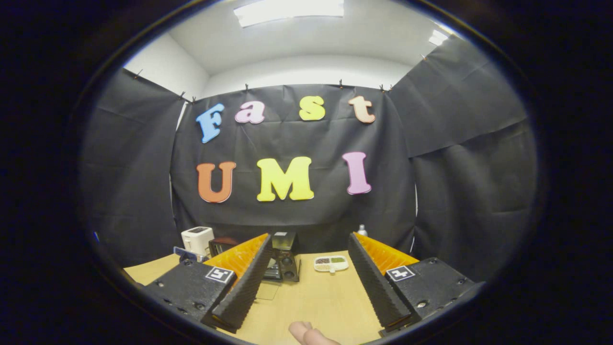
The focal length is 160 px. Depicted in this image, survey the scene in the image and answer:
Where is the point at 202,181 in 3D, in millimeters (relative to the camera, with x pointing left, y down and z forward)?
(746, 48, 899)

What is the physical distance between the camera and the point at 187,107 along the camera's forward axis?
96.6cm

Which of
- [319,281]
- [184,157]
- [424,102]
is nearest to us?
[319,281]

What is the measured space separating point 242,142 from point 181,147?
1.902ft

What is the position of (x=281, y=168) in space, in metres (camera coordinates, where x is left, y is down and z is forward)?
(0.167, -0.049, 0.952)

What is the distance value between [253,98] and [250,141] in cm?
44.7

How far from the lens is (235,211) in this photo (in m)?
0.878

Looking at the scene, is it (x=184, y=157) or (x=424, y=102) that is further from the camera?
(x=184, y=157)

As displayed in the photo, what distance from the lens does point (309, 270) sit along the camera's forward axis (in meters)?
0.569

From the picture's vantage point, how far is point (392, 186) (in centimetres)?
91.7

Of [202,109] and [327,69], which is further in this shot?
[327,69]

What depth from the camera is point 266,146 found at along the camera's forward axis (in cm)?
98.2

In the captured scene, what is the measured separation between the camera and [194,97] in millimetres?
1005

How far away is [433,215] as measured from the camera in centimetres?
67.8

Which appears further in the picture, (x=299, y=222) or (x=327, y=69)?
(x=327, y=69)

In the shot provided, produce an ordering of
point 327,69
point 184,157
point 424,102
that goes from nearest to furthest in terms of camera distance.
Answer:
point 424,102 < point 184,157 < point 327,69

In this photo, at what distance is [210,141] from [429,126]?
1509 millimetres

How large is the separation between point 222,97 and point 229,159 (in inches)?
26.51

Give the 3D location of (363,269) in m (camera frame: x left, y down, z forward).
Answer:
(-0.044, 0.084, 0.095)

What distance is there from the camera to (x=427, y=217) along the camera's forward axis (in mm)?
729

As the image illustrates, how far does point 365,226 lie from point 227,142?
113.0 cm

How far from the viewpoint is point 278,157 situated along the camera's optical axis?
0.970 m

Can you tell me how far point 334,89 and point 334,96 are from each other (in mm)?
86
